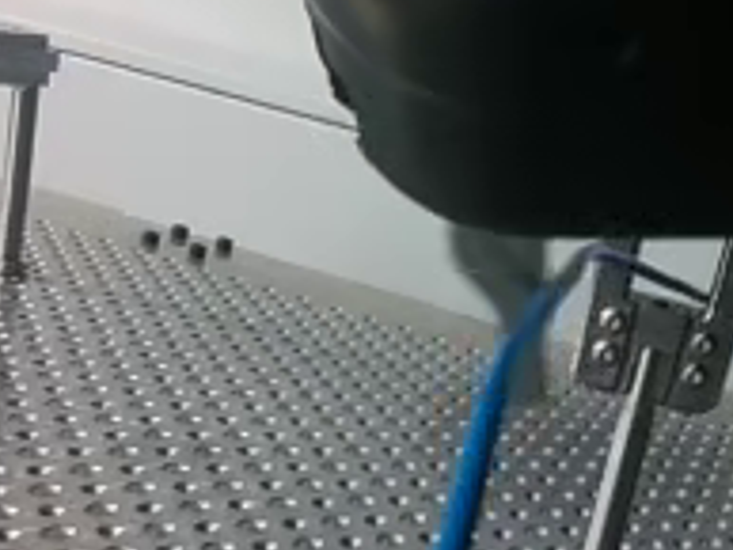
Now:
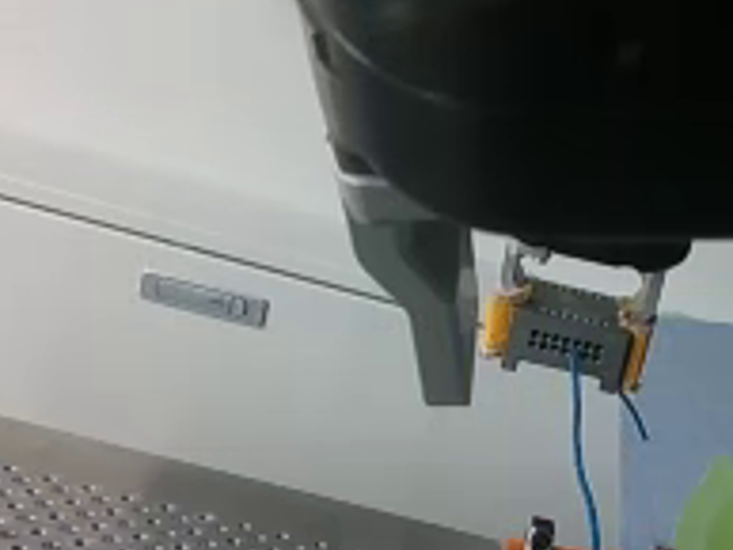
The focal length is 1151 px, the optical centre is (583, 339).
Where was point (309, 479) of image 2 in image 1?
hidden
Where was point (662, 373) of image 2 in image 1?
out of view
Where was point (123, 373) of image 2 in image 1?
[406, 280]
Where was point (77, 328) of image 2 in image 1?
[367, 237]
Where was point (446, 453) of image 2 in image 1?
hidden
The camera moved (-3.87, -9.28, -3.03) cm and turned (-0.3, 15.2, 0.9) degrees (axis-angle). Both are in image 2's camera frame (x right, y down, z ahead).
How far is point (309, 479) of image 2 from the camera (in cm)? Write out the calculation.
Same point in image 1: hidden, so can't triangulate
Estimated depth ≈ 113.9 cm
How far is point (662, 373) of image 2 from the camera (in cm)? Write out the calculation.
Same point in image 1: out of view, so can't triangulate
Estimated depth ≈ 105.1 cm
